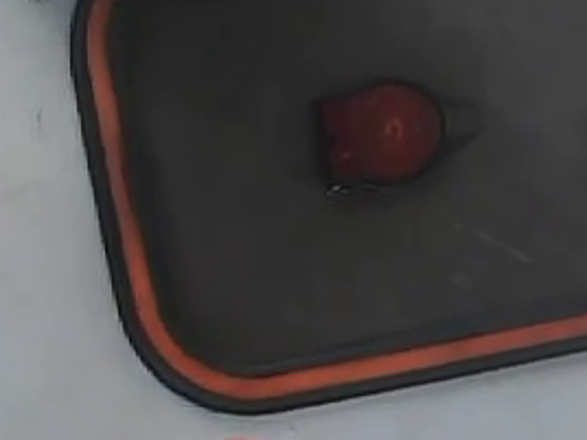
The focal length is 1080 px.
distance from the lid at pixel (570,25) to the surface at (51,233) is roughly 7.0 inches
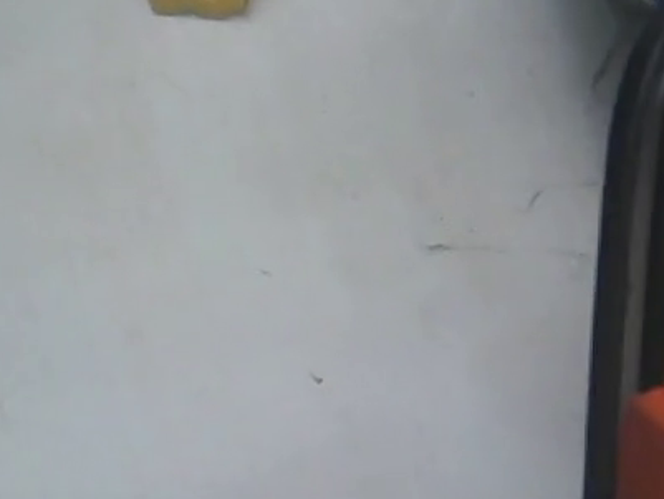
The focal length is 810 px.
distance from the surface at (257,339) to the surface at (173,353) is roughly 1.2 inches
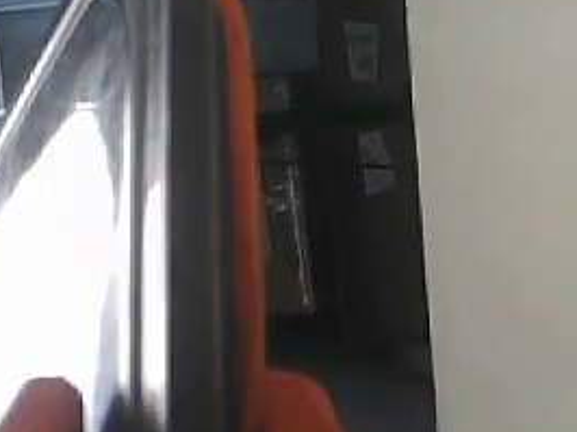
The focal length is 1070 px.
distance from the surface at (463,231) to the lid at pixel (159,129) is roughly 27.7 inches
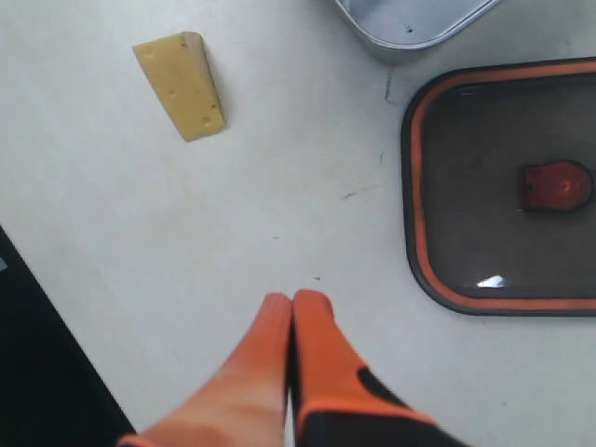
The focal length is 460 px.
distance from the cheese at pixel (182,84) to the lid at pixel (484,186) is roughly 8.1 inches
